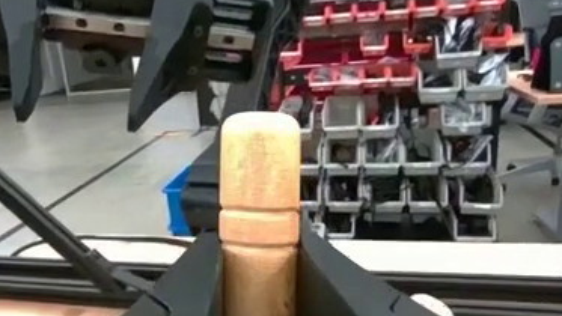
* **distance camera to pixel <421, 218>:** 2147 millimeters.
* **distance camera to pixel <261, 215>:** 96 millimeters.
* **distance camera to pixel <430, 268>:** 575 millimeters.
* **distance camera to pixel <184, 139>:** 4603 millimeters.
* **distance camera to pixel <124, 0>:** 252 millimeters.
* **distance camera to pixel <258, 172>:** 97 millimeters.
